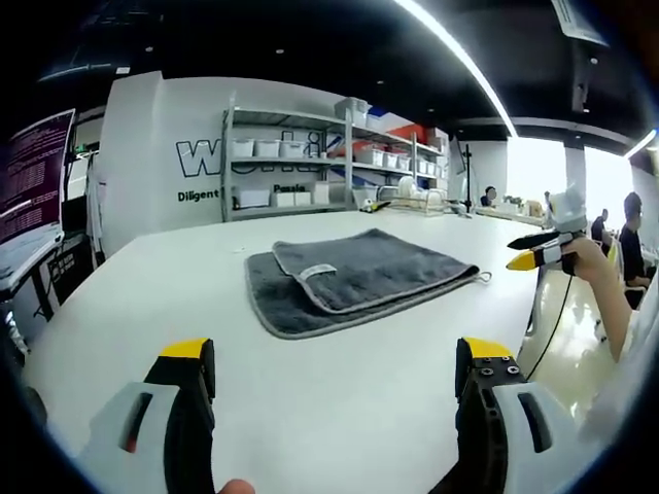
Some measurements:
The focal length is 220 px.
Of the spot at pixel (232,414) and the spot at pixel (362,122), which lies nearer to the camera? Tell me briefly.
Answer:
The spot at pixel (232,414), it seems.
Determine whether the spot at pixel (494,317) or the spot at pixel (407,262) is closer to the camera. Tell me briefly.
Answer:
The spot at pixel (494,317) sits closer.
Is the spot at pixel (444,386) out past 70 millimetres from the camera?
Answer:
yes
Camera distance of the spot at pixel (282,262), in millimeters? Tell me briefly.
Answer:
412 millimetres, roughly.
